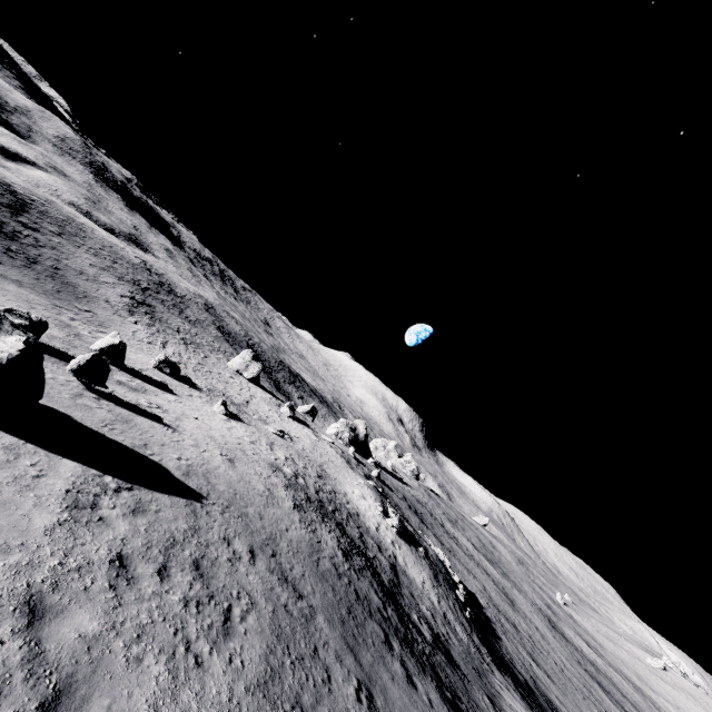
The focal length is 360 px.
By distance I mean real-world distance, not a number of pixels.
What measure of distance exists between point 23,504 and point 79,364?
10113mm

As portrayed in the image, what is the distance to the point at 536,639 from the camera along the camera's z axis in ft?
168

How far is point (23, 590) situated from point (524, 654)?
51105 mm

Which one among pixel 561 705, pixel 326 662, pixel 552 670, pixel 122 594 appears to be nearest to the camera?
pixel 122 594

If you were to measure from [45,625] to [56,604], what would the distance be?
464mm

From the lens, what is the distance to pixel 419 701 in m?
11.8

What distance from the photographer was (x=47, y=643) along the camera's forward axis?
5582 mm

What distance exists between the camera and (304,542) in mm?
16266

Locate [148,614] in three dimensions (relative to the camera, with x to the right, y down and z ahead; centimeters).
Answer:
(-424, 528, 727)

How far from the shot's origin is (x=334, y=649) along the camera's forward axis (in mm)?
10727

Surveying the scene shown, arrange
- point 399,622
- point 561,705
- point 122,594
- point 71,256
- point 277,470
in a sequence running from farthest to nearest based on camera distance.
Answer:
1. point 71,256
2. point 561,705
3. point 277,470
4. point 399,622
5. point 122,594

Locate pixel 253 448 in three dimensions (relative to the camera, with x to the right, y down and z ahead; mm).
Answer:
(-7457, 6731, 25797)

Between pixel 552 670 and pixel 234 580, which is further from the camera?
pixel 552 670

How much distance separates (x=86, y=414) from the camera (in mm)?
13523

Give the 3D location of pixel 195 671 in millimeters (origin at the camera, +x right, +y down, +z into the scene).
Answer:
(-3087, 6056, 6836)

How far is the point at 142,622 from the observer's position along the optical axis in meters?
7.03

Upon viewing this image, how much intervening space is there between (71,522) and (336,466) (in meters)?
34.4

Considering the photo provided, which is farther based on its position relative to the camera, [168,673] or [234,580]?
[234,580]

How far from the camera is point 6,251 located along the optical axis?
116 ft

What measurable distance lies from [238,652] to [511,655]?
40430 millimetres

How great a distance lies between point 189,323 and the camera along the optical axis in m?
69.9

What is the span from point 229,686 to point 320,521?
14.4 metres

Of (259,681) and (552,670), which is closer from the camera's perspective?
(259,681)
